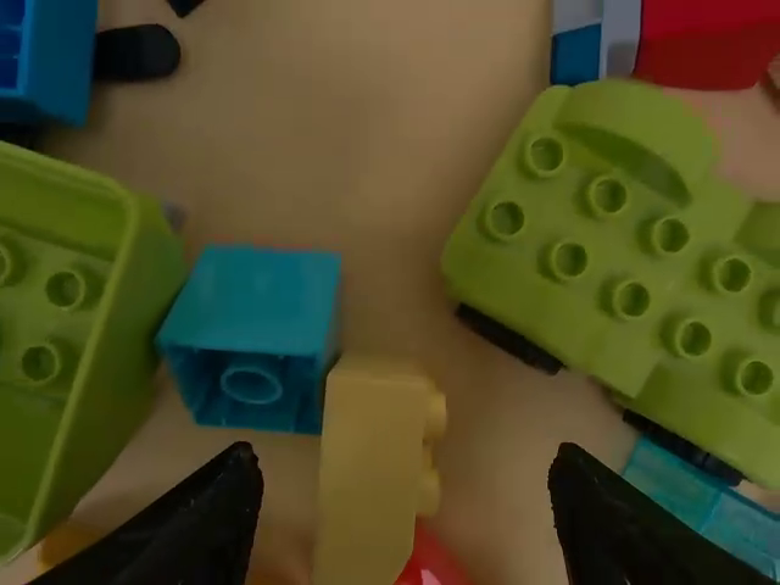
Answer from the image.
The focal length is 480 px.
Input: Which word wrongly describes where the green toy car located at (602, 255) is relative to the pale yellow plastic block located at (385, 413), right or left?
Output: Left.
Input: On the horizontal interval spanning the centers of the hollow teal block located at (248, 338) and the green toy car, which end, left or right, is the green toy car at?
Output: Right.
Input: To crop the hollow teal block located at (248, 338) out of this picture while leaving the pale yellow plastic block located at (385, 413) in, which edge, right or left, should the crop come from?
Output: Left.
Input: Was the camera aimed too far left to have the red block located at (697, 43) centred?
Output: Yes.
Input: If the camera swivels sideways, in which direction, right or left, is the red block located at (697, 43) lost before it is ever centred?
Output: Left.
